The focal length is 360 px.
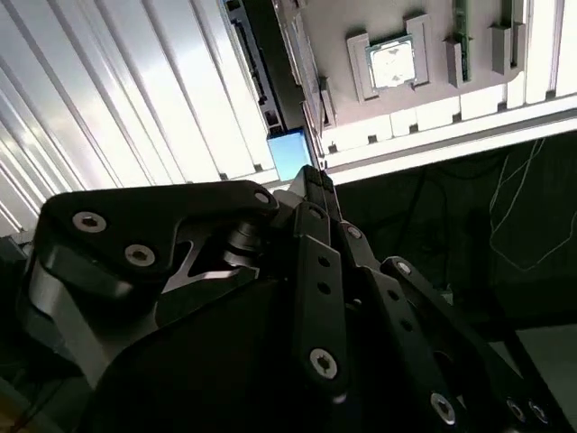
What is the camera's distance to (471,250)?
4.703 feet

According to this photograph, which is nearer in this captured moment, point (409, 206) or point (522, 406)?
point (522, 406)

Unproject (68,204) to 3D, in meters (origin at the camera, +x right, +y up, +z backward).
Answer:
(-0.046, 0.002, -0.074)

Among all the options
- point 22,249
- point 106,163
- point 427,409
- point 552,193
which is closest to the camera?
point 427,409

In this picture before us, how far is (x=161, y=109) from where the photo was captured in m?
0.347

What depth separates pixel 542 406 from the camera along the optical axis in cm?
8.5

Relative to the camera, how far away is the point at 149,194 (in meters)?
0.089

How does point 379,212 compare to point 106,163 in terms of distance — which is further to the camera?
point 379,212

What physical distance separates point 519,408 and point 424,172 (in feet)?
4.178

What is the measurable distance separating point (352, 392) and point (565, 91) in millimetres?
372

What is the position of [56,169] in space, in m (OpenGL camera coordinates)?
(-0.257, 0.051, -0.392)

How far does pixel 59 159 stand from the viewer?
1.264 feet

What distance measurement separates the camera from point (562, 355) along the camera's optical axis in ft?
4.965

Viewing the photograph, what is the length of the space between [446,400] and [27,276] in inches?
3.53

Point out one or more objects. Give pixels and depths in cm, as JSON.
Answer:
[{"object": "processor chip", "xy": [392, 63], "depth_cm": 29.3}, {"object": "disk", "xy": [288, 156], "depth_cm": 19.4}]

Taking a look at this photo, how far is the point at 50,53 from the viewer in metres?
0.325

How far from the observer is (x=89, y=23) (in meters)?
0.309

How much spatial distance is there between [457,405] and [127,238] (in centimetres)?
7.5
